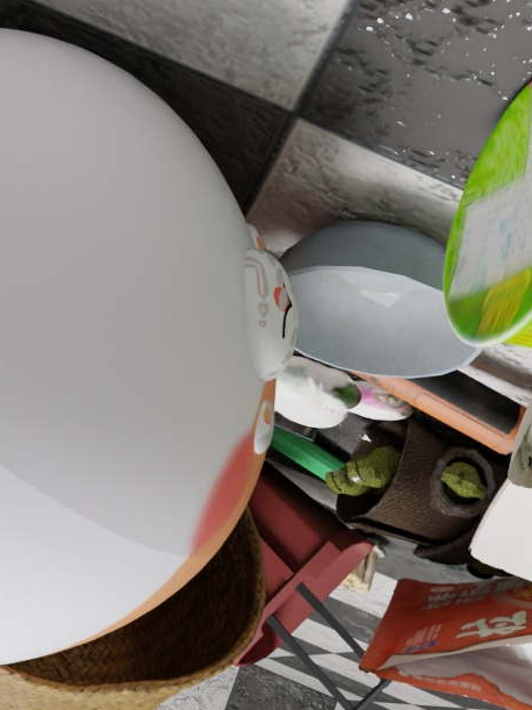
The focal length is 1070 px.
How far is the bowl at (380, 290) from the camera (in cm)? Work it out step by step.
Edge pixels: (296, 350), (480, 350)
True size: about 8.8 cm
Apparent size = 480 - 296 = 184 px
Depth = focal length * true size / apparent size = 1070 * 8.8 / 184 = 51.2 cm
